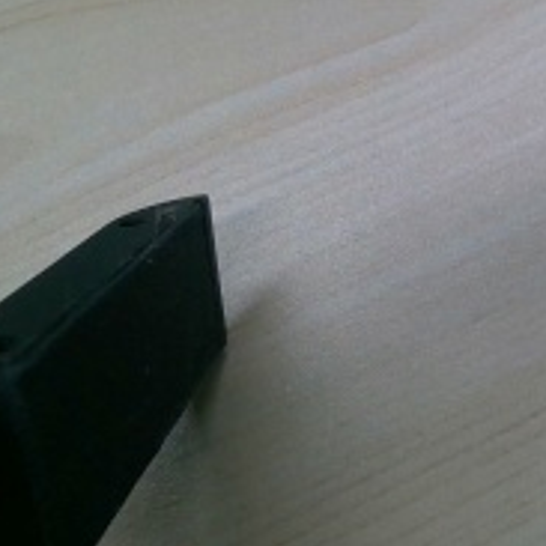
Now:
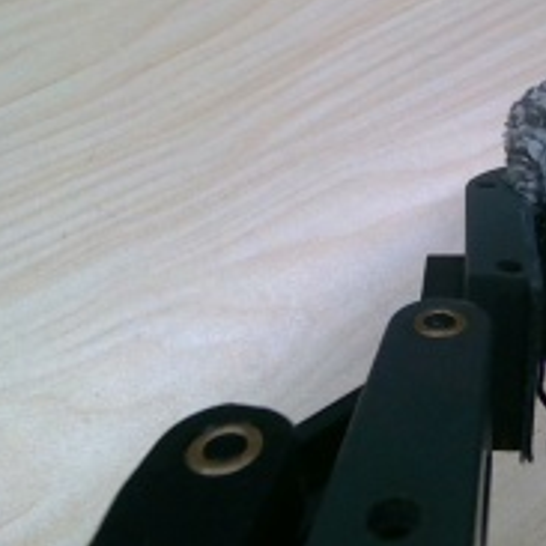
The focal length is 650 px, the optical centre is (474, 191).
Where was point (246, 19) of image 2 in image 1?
out of view
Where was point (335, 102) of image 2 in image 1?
out of view
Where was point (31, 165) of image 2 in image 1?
out of view
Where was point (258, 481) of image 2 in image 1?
on the gripper
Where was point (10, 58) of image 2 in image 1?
out of view
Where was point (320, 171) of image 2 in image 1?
out of view
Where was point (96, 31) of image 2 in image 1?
out of view
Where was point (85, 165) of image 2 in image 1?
out of view
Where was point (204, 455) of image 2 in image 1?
on the gripper
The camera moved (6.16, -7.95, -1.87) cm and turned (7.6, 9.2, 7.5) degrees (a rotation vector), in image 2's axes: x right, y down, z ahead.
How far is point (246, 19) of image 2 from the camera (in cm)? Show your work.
Match in image 1: out of view, so can't triangulate
Estimated depth ≈ 23.4 cm
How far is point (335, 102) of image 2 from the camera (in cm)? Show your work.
Match in image 1: out of view, so can't triangulate
Estimated depth ≈ 21.3 cm
